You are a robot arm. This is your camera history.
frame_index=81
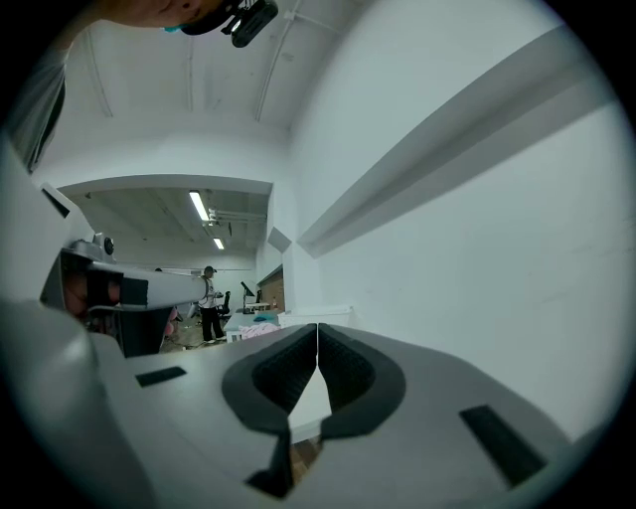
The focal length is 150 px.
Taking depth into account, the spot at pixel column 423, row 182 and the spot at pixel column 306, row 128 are 1141 mm apart.
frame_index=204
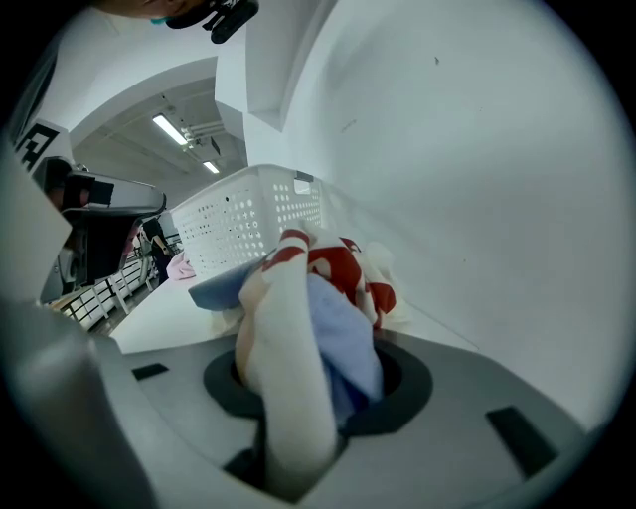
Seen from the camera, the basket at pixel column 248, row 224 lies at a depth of 219 mm.
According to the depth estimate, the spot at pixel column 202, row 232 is 267 mm from the camera.
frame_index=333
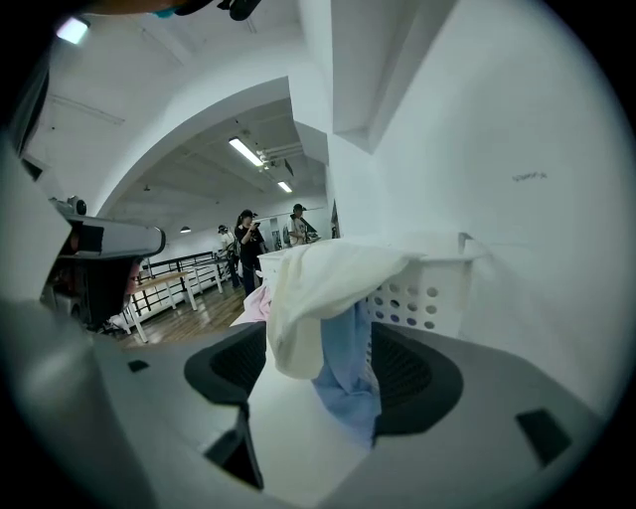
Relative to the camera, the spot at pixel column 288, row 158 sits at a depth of 3422 mm.
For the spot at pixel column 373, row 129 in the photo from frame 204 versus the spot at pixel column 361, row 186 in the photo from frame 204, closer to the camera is the spot at pixel column 373, row 129 in the photo from frame 204.
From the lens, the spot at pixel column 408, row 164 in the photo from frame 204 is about 140 mm away.
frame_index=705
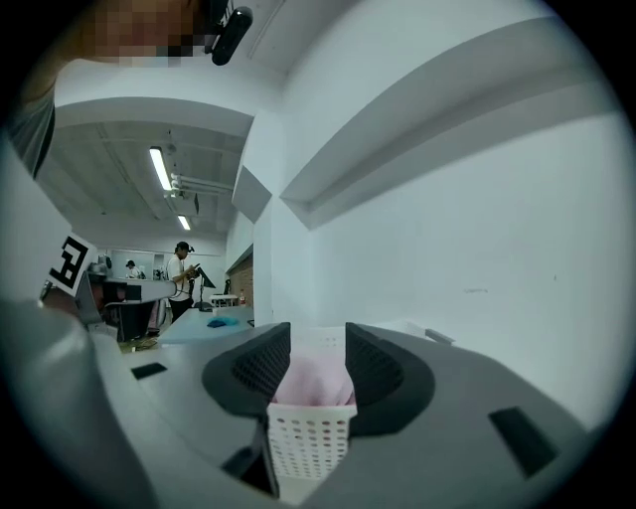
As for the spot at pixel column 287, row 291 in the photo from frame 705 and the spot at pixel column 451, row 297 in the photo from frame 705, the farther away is the spot at pixel column 287, row 291 in the photo from frame 705.
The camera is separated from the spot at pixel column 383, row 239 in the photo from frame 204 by 220 mm.
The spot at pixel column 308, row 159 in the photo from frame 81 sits 1011 mm from the camera.
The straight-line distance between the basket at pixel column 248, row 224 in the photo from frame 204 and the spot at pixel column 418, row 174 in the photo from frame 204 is 236 mm.
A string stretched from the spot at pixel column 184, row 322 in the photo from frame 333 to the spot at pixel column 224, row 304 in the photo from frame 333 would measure 777 mm.
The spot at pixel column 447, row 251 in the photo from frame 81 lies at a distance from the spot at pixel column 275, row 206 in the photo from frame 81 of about 1214 mm.
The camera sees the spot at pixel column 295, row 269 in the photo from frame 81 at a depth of 1163 mm.
